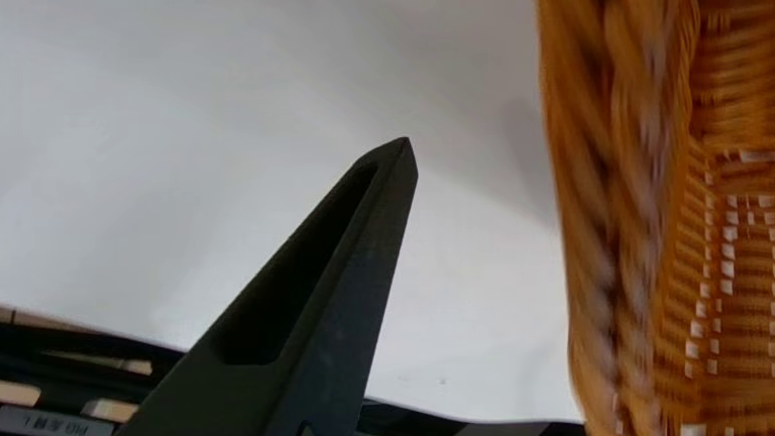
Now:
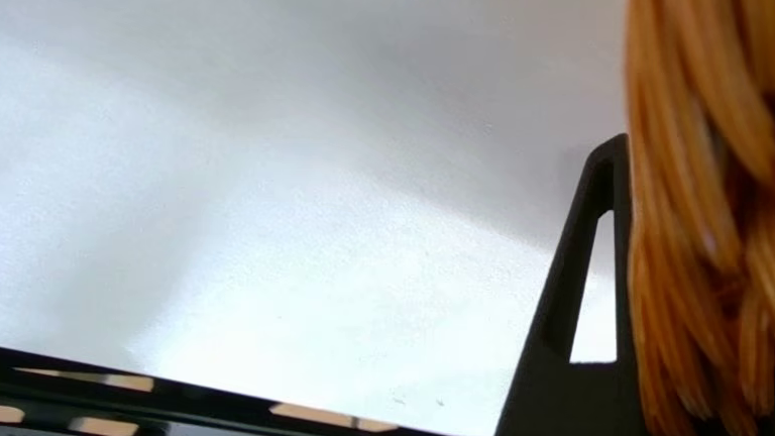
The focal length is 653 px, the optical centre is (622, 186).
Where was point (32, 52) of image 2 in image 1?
[104, 20]
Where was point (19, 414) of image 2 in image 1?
[36, 394]
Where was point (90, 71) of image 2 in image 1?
[151, 37]
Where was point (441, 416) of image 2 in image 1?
[446, 395]
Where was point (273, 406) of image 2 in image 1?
hidden
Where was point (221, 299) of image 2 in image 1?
[246, 267]
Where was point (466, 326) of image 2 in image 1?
[473, 299]
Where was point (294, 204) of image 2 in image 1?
[321, 170]
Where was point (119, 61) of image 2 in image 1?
[178, 28]
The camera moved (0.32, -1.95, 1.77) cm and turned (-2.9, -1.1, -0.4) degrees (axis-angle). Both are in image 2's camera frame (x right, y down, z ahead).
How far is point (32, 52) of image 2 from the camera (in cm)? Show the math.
Same point in image 1: (104, 20)
Lens distortion: too large to triangulate
Depth ≈ 13.0 cm
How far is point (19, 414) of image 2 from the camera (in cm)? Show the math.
Same point in image 1: (36, 394)
Lens distortion: small
With the camera's turn undone = (36, 394) rotated by (2.9, 1.1, 0.4) degrees = (65, 351)
Disparity in y = 351 - 414 = -63 px
Pixels from centre = 351 - 186 = 165 px
Depth = (focal length * move down - pixels from centre * move ahead) / disparity = (653 * (-1.95) - 165 * 1.77) / (-63) = (-1273.35 - 292.05) / (-63) = -1565.4 / (-63) = 24.8 cm
